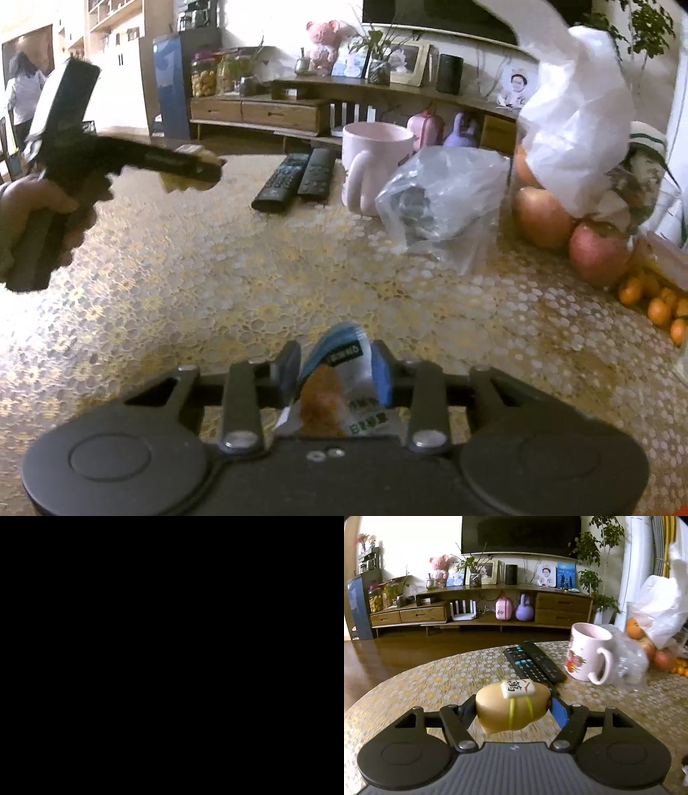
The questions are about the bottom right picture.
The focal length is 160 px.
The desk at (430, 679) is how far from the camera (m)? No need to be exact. 0.28 metres
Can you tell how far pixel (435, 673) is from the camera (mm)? 302 millimetres
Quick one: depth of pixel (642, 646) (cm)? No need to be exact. 32 centimetres
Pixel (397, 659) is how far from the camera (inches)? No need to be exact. 46 inches
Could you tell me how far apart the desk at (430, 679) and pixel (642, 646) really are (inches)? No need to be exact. 20 inches
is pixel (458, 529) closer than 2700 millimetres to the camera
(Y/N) Y
